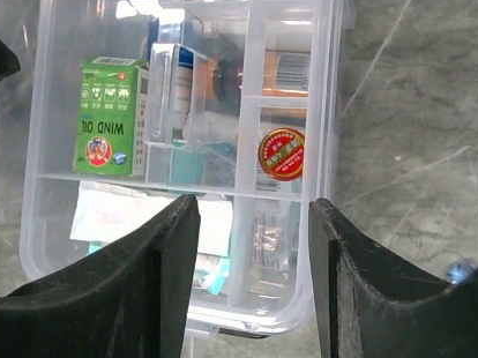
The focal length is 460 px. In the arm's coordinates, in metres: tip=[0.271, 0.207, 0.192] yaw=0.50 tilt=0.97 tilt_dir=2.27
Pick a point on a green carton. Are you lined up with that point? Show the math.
Green carton: at (109, 148)
Where the gripper would land, going straight down: (299, 196)
Gap right in the image: about -0.098 m
Gap up in the image: about 0.023 m
Image right, in the arm's axes = (cos(yaw), sin(yaw)) = (cos(0.50), sin(0.50)) = (0.878, 0.479)
Image up, in the arm's axes = (-sin(yaw), cos(yaw)) = (-0.479, 0.878)
Move = gap right * image right + gap up * image up = -0.098 * (0.878, 0.479) + 0.023 * (-0.479, 0.878) = (-0.097, -0.027) m
Target = tip + move = (0.271, 0.207) + (-0.097, -0.027) = (0.174, 0.180) m
Distance to move = sqrt((-0.097)^2 + (-0.027)^2) = 0.101 m
Lined up (within 0.02 m)? 0.101 >= 0.02, so no
